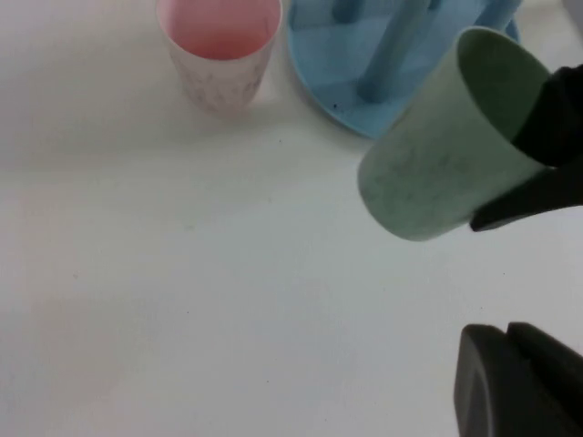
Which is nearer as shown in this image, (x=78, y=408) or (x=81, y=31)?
(x=78, y=408)

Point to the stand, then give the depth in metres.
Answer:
[364, 64], 0.438 metres

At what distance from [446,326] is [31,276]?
28.5cm

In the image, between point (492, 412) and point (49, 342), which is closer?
point (492, 412)

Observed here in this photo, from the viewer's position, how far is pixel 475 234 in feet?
1.337

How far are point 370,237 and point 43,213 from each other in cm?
23.1

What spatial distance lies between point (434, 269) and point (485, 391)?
0.313 m

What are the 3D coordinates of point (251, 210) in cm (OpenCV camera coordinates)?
(-2.6, -1.1, 39.8)

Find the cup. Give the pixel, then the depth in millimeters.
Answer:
(437, 164), 222 millimeters

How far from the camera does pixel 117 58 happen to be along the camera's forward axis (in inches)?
16.68

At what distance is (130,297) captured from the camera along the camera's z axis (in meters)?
0.373

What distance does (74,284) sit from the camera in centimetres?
37.2

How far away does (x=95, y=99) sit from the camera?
0.412m

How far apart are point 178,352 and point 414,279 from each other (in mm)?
172

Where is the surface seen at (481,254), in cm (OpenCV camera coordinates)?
(14.1, 2.1, 40.4)

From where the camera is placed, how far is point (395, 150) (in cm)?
24.4

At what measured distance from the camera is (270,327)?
37.5 cm

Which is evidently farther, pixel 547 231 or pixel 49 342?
pixel 547 231

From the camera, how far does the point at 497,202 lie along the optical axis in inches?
8.94
